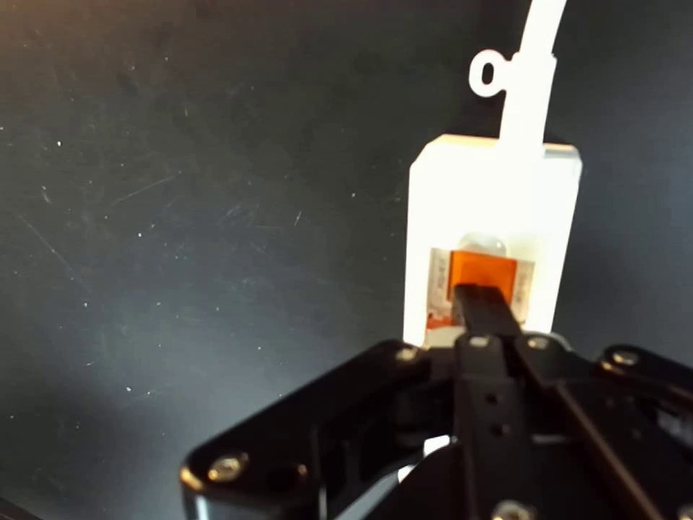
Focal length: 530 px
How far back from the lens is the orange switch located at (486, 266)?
6.7 inches
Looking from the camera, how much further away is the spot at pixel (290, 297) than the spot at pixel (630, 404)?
6.5 inches
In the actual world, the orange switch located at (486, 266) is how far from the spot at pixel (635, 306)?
2.7 inches
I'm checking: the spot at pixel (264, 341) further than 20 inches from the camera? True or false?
False
